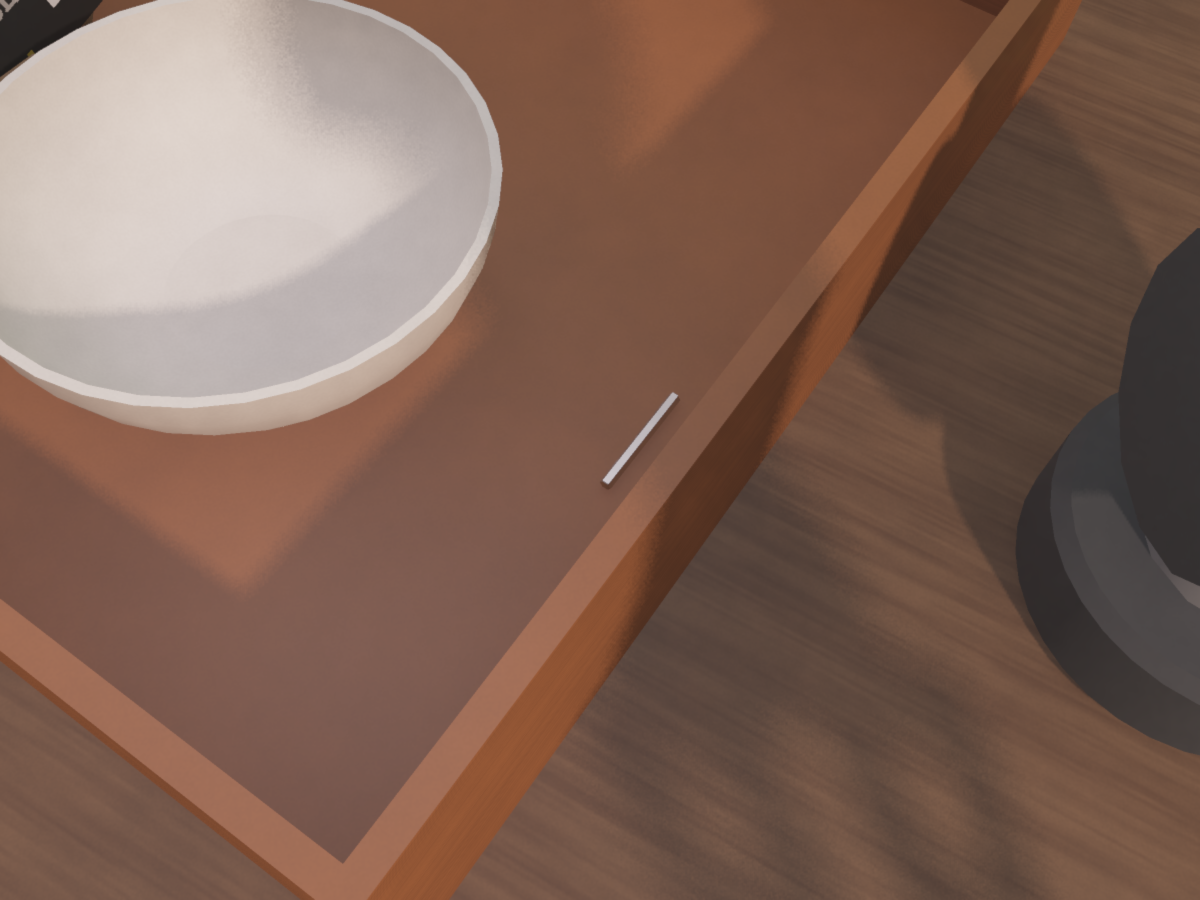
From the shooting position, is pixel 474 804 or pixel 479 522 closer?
pixel 474 804

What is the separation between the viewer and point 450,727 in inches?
9.04

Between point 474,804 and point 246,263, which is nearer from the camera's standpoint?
point 474,804

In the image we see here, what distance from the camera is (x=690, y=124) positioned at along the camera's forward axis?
415mm

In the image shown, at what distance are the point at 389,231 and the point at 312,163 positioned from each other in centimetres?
3.7

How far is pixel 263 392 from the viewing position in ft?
0.943

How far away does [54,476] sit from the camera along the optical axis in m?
0.335

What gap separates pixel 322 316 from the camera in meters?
0.362

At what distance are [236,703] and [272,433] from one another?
0.082 meters

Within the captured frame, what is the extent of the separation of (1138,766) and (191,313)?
300 millimetres

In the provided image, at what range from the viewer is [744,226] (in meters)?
0.392

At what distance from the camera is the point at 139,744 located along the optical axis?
0.226m

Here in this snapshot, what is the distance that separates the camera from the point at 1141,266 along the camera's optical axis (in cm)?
39.3

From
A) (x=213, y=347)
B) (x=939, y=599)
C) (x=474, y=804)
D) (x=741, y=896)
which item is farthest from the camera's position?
(x=213, y=347)

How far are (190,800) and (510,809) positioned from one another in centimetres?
9.3

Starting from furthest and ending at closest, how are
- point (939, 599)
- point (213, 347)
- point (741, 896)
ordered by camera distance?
point (213, 347)
point (939, 599)
point (741, 896)

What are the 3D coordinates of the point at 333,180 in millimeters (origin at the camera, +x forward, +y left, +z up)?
(385, 88, 89)

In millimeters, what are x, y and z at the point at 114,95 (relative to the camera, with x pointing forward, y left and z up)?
(365, 151, 110)

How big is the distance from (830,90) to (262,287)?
0.703ft

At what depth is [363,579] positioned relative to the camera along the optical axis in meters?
0.323

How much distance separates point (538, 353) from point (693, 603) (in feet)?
0.306

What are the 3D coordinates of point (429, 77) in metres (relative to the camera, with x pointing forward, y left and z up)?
(0.358, 0.052, 0.114)
